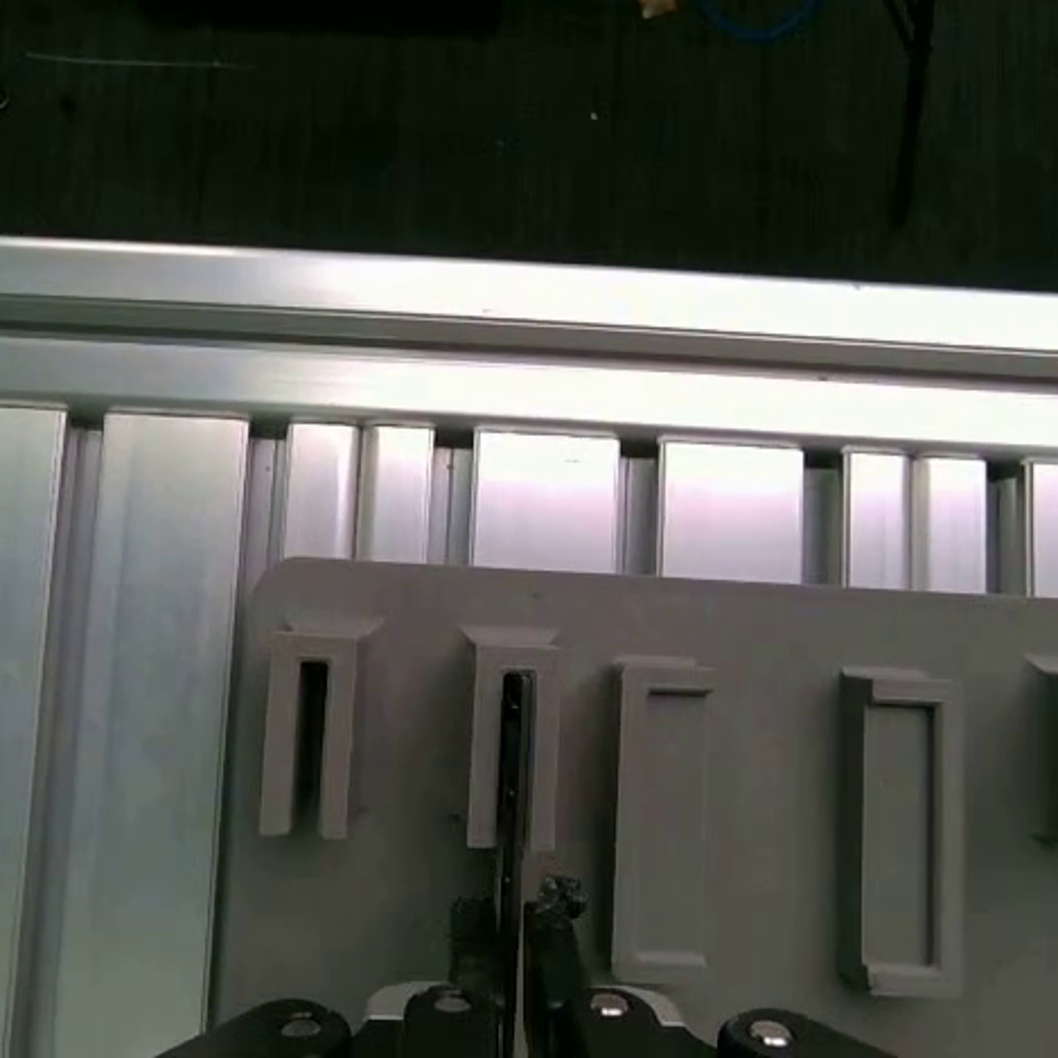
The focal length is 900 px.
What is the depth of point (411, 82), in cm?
102.0
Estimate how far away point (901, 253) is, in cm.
102.4
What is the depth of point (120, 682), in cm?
18.2
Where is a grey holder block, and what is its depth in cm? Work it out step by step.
Position in the image: (903, 725)
Opposite edges: (902, 671), (902, 995)
Size in the image = 995 - 671 = 324 px
Physical size ≈ 6.0 cm
Depth = focal length × physical size / size in the image = 900 × 6.0 / 324 = 16.7 cm
